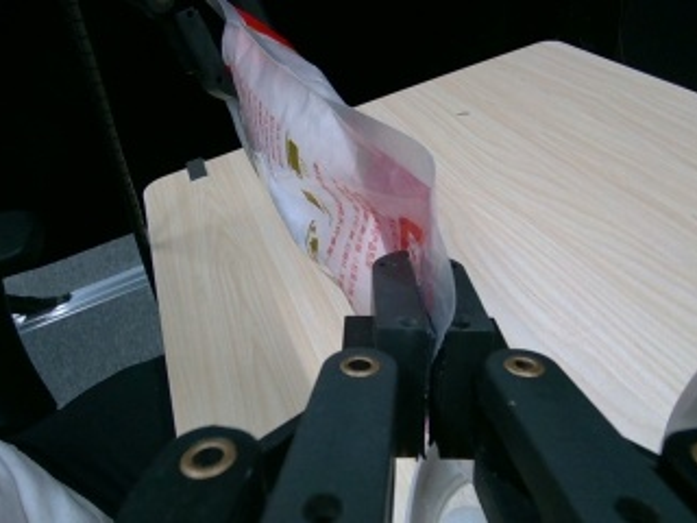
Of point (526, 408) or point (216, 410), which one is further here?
point (216, 410)

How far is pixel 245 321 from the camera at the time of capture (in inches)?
15.15

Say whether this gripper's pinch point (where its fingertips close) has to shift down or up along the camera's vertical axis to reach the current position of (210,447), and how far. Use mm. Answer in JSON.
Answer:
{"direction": "down", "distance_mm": 17}

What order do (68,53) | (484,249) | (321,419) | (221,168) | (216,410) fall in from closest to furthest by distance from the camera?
(321,419), (216,410), (484,249), (221,168), (68,53)

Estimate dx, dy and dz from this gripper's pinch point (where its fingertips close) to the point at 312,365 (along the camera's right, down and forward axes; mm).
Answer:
(-40, 68, 229)

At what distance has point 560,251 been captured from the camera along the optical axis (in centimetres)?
37.1

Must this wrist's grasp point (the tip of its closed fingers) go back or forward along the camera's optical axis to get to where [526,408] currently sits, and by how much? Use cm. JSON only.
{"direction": "back", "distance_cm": 5.0}

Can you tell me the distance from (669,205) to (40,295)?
1.552m

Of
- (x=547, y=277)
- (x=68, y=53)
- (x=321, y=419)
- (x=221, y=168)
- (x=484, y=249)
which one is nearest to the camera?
(x=321, y=419)

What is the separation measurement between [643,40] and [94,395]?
1.600m

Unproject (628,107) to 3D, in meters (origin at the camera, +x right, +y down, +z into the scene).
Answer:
(0.305, -0.167, 0.498)

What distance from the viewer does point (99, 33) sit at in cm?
101.7

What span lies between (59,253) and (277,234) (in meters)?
1.143

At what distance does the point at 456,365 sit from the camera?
0.080 meters

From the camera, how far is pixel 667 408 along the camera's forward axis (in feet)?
0.878

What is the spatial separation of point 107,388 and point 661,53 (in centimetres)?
160.8

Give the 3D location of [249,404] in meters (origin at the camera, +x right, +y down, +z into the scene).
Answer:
(-0.068, 0.098, 0.328)

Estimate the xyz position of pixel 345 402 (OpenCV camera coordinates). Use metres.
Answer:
(0.000, 0.019, 0.064)

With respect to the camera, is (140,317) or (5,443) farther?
(140,317)

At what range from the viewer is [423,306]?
0.289 feet

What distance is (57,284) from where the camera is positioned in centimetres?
142.4

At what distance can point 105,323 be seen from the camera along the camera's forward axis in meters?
1.284

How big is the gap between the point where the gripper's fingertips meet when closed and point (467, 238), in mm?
305

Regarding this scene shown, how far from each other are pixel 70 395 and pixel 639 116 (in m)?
1.259

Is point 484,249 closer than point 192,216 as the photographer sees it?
Yes

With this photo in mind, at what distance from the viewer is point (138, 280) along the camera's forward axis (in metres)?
1.365

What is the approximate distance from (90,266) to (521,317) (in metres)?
1.438
